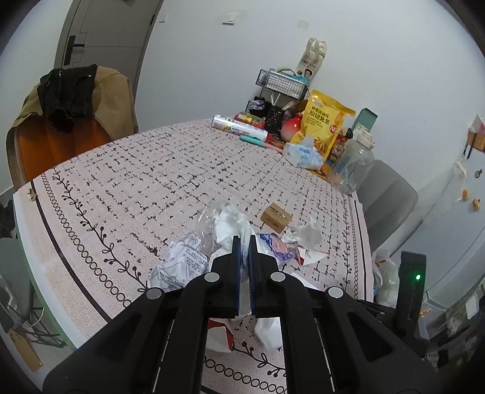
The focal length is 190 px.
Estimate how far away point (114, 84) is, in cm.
46.0
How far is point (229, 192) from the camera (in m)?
0.366
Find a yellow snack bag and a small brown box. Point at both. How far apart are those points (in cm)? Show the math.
Yellow snack bag: pixel (324, 116), depth ≈ 67.6 cm
Small brown box: pixel (276, 218), depth ≈ 31.4 cm
Difference in the image plane ≈ 46.0 cm
Depth difference = 67.6 - 31.4 = 36.2 cm
Total distance = √(difference in the image plane² + depth difference²) = √(46.0² + 36.2²) = 58.5 cm
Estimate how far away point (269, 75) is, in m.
0.813
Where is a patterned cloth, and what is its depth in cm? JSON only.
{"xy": [110, 208], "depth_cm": 23.2}
